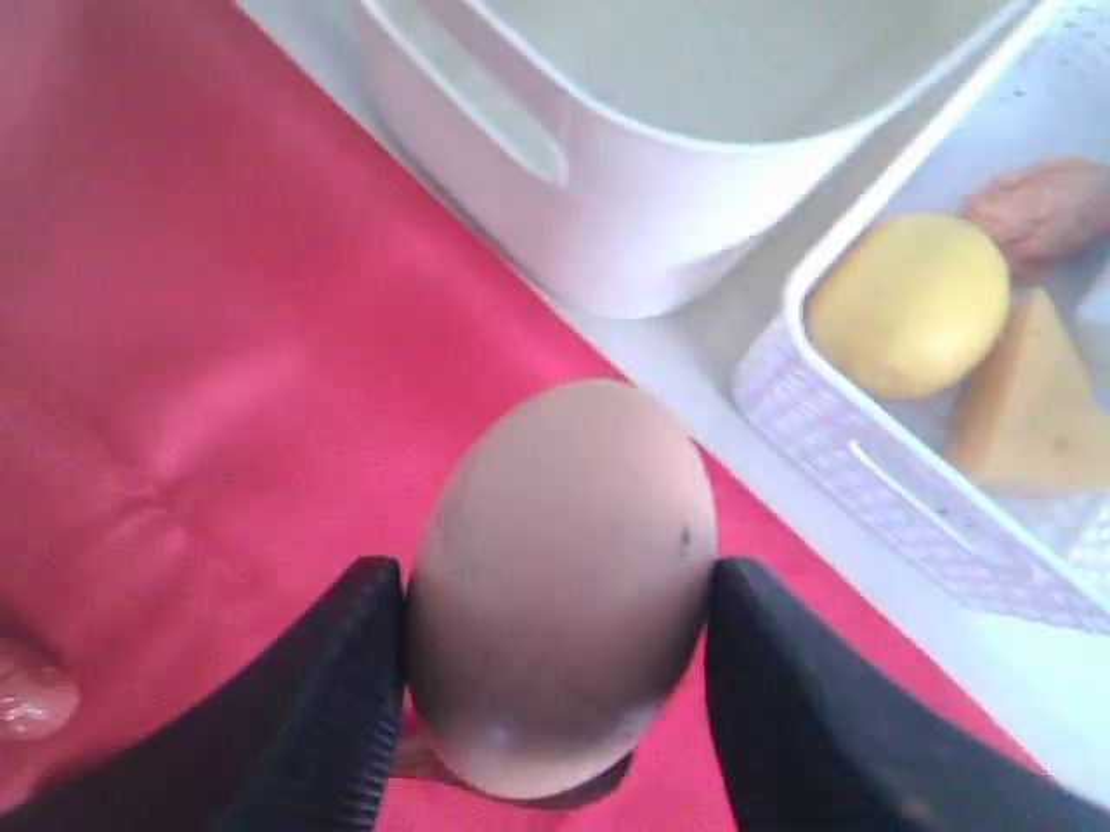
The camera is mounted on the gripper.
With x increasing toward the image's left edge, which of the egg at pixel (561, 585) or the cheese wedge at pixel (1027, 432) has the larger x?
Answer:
the egg
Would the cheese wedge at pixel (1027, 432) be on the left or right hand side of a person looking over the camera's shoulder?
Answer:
right
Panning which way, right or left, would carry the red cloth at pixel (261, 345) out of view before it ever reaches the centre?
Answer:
right
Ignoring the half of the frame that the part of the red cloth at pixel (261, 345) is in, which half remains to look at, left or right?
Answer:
right
